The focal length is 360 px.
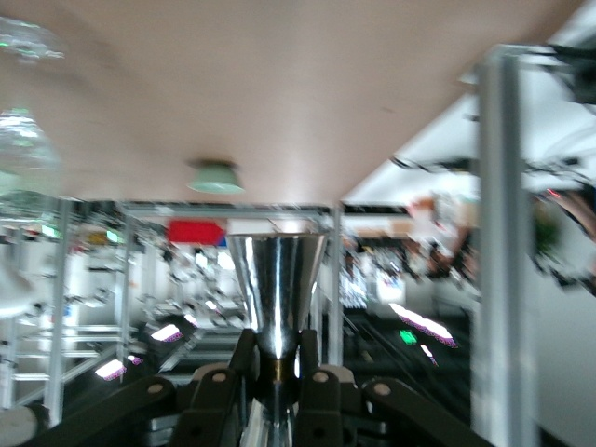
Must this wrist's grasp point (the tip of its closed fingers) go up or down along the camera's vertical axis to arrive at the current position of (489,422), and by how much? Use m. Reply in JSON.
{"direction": "down", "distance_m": 0.144}

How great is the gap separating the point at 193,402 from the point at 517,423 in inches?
15.60

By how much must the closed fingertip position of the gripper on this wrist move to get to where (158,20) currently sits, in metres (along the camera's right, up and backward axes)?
(-0.127, 0.262, -0.181)

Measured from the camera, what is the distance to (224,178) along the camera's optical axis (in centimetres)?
89.2

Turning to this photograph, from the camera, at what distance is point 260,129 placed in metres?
0.65

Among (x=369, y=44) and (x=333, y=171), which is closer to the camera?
(x=369, y=44)

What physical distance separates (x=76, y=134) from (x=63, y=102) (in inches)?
6.52

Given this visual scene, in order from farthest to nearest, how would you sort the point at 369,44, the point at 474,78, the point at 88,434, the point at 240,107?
the point at 240,107
the point at 474,78
the point at 369,44
the point at 88,434

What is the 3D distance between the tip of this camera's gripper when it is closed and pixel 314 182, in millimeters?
981

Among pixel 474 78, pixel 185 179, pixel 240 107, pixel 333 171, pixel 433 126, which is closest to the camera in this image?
pixel 474 78

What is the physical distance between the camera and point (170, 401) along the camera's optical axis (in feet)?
0.36

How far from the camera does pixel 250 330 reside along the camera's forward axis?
0.522ft

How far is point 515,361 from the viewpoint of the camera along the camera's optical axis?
37.0 centimetres

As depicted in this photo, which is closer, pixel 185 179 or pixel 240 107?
pixel 240 107

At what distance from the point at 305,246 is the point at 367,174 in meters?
0.91

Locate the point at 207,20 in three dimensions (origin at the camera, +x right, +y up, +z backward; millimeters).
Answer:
(-90, 199, -344)

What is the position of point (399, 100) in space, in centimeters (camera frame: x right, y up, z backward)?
(14.0, 18.2, -51.4)

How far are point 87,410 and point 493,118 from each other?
0.44 meters

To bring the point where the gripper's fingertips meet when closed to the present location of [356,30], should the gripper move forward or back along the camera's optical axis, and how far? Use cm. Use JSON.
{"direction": "forward", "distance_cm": 19.2}

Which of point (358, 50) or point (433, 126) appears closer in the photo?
point (358, 50)

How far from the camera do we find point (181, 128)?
0.65m

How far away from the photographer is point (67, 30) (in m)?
0.36

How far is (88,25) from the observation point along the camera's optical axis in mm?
355

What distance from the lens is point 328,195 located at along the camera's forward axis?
1361mm

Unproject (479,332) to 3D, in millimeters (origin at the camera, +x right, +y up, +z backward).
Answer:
(194, -115, -390)

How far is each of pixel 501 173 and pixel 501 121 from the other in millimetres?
58

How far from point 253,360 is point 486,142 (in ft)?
1.22
